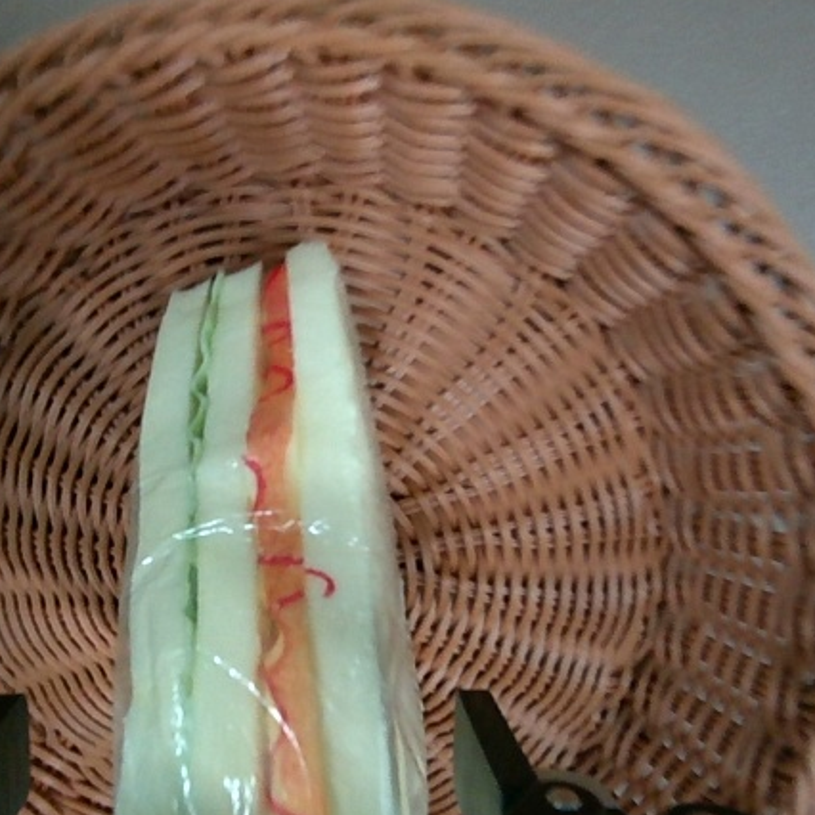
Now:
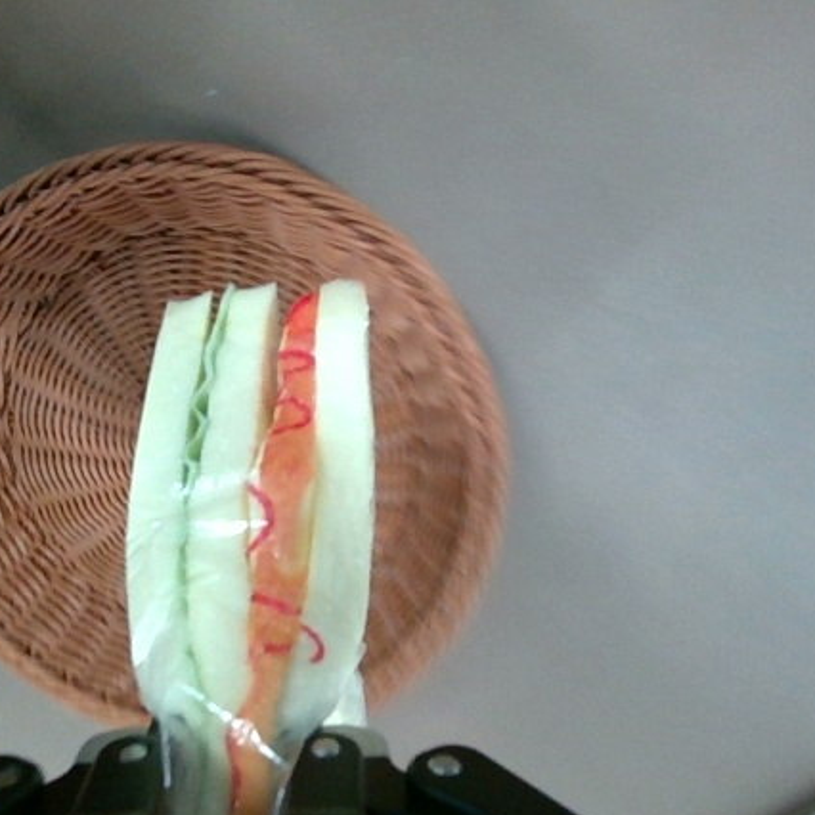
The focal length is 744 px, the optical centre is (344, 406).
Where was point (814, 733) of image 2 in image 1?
out of view
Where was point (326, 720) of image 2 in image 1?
on the gripper
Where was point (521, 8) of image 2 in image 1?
out of view
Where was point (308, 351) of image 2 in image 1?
moved
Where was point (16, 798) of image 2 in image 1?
on the gripper
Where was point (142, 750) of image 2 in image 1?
on the gripper
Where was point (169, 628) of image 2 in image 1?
moved
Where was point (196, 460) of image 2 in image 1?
moved
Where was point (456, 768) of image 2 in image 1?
on the gripper
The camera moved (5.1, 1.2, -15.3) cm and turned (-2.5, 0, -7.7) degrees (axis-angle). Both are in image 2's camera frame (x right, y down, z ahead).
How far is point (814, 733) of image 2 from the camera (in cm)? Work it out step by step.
Match in image 1: out of view, so can't triangulate
Depth: about 38.4 cm
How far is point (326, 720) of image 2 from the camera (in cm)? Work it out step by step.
Match in image 1: it moves with the camera, so can't triangulate
Depth: about 12.6 cm
